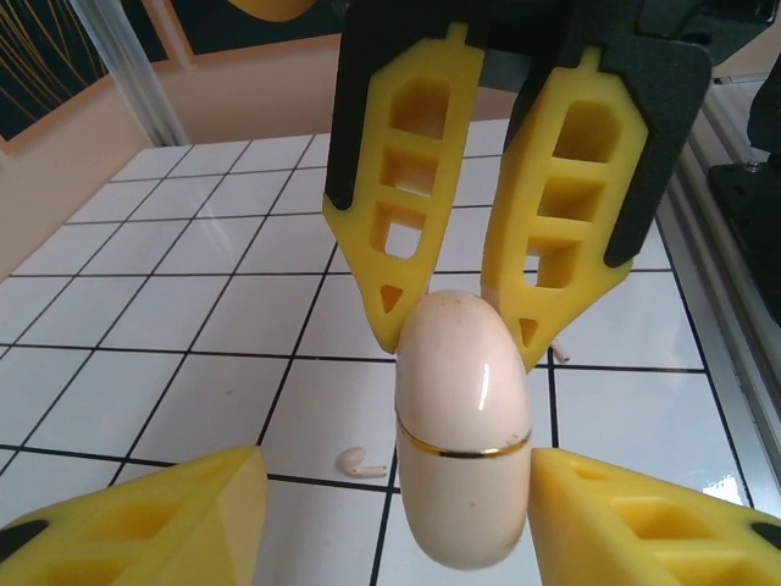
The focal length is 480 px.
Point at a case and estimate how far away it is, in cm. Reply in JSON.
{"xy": [463, 451], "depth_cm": 7.6}
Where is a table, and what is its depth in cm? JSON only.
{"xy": [147, 330], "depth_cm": 44.9}
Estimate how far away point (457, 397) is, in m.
0.08
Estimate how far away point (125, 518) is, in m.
0.07
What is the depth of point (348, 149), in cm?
9.5
